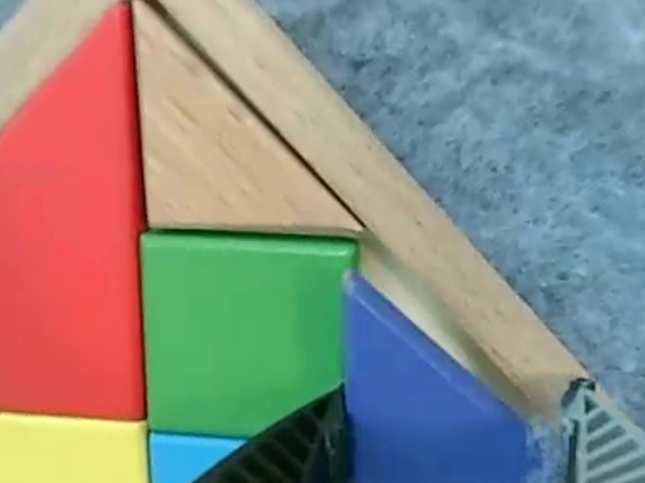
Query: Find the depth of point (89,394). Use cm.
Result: Depth: 13.1cm.
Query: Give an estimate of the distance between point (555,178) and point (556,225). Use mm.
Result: Somewhere around 8mm.
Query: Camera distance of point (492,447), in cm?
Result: Somewhere near 11.7cm.
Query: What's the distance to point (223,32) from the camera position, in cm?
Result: Close to 11.6cm.
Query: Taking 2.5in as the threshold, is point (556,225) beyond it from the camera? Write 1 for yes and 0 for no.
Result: 1
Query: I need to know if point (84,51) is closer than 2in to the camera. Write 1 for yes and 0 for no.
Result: 0
